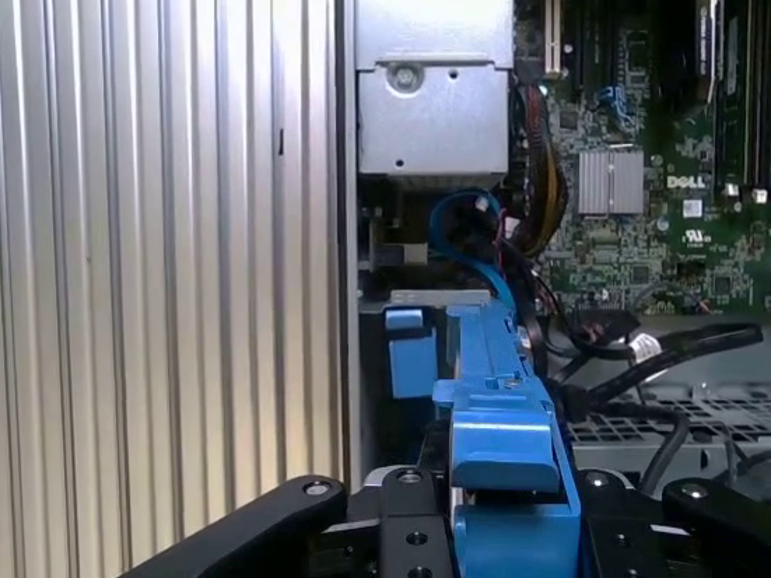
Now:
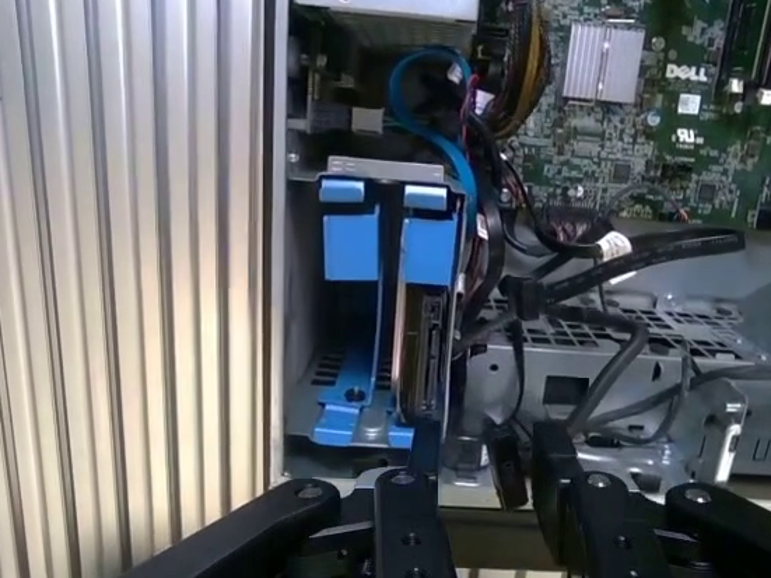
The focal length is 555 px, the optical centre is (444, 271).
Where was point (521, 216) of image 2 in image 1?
[554, 322]
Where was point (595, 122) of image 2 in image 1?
[610, 232]
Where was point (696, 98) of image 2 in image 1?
[697, 203]
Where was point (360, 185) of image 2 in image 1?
[418, 312]
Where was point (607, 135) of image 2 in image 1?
[623, 242]
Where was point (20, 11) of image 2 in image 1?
[110, 187]
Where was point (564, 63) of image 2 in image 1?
[577, 185]
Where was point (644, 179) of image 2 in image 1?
[662, 278]
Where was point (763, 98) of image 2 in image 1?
[758, 197]
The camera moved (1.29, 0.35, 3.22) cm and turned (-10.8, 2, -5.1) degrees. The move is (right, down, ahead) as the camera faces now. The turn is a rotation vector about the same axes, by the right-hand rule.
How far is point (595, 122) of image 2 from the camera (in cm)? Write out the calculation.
Same point in image 1: (610, 232)
Lens distortion: small
With the camera's turn undone = (610, 232) rotated by (10.8, -2, 5.1) degrees = (601, 140)
Shift in y = 140 − 122 = 18 px
Pixels from centre = 140 − 271 = -131 px
Depth = (focal length × move down − pixels from centre × move ahead) ÷ shift = (555 × 0.35 − (-131) × 3.22) ÷ 18 = (194.25 − (-421.82)) ÷ 18 = 616.07 ÷ 18 = 34.2 cm
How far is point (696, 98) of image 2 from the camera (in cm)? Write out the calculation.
Same point in image 1: (697, 203)
Lens distortion: small
With the camera's turn undone = (697, 203) rotated by (10.8, -2, 5.1) degrees = (693, 118)
Shift in y = 118 − 98 = 20 px
Pixels from centre = 118 − 271 = -153 px
Depth = (focal length × move down − pixels from centre × move ahead) ÷ shift = (555 × 0.35 − (-153) × 3.22) ÷ 20 = (194.25 − (-492.66)) ÷ 20 = 686.91 ÷ 20 = 34.3 cm
